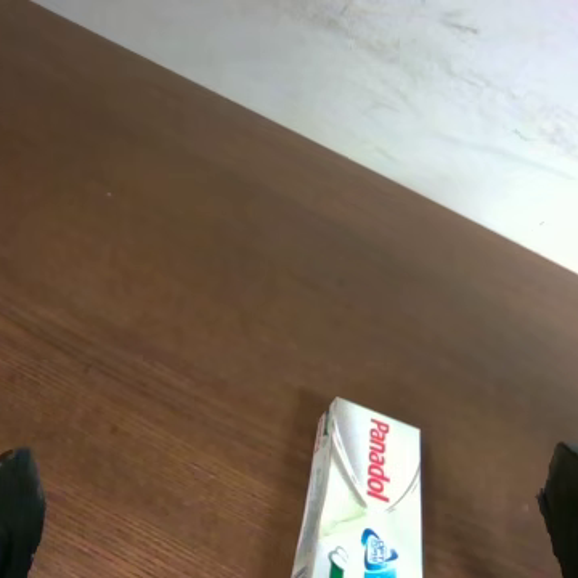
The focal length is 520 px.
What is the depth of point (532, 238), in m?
0.593
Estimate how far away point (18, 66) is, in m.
0.490
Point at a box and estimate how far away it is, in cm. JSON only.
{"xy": [358, 543], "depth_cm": 22.2}
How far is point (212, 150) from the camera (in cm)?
50.4
